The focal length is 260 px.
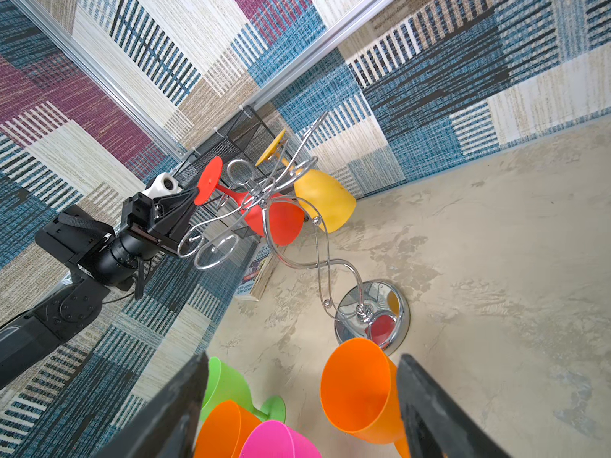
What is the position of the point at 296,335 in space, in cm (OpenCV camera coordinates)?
(-2.1, 22.6, 58.9)

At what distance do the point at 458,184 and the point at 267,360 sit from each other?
0.570 m

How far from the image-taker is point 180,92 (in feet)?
2.384

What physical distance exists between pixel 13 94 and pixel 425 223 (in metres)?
1.031

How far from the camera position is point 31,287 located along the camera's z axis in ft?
1.930

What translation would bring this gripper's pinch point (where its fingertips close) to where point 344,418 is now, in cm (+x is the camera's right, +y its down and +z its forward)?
(4.3, 14.1, 18.5)

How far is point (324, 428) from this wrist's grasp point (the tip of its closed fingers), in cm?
41.5

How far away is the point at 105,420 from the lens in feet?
2.108

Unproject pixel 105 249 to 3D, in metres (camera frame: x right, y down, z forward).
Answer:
(-0.302, 0.028, 0.384)

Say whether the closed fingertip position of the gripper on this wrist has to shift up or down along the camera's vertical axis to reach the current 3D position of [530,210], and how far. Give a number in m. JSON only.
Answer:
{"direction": "up", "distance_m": 0.079}

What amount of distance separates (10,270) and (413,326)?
33.80 inches

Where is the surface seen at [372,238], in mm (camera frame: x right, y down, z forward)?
(164, 21, 634)

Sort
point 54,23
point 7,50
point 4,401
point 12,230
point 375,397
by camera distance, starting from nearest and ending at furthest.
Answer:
point 375,397
point 4,401
point 12,230
point 7,50
point 54,23

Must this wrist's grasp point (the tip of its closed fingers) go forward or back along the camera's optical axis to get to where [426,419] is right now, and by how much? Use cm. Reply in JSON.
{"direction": "back", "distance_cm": 2.0}

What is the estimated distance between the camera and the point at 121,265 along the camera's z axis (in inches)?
15.35

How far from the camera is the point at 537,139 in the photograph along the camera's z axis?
522 mm

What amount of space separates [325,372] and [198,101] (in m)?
0.739

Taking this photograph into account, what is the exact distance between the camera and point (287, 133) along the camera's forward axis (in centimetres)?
73.3

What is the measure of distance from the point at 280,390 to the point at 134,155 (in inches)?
30.48

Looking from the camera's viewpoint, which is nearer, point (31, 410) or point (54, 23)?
point (31, 410)

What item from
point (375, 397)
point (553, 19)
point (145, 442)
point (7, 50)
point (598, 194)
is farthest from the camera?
point (7, 50)

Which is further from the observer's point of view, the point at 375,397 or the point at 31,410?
the point at 31,410

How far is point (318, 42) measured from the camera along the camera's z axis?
486 mm

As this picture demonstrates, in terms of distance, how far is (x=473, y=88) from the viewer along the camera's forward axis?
1.736 feet

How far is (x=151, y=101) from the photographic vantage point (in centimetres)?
78.6

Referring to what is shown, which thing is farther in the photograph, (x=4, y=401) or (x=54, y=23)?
(x=54, y=23)

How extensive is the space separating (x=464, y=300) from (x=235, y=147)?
0.530 metres
